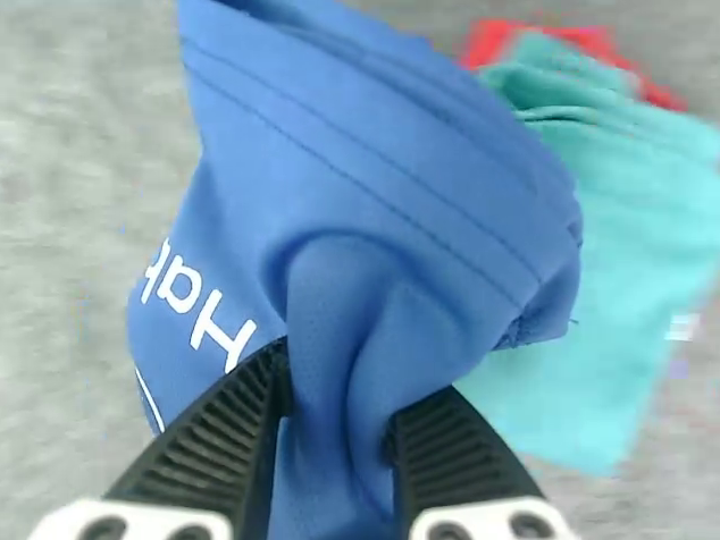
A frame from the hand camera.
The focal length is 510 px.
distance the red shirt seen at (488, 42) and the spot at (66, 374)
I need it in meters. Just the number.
0.255
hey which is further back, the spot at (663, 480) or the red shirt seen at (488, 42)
spot at (663, 480)
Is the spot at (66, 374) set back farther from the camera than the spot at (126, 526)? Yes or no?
yes
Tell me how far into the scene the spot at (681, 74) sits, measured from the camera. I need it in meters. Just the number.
0.259
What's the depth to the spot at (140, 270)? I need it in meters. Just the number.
0.241
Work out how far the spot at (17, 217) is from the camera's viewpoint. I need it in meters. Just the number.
0.230
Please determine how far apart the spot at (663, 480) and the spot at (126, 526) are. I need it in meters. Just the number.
0.332
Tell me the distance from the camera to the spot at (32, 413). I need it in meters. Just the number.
0.249
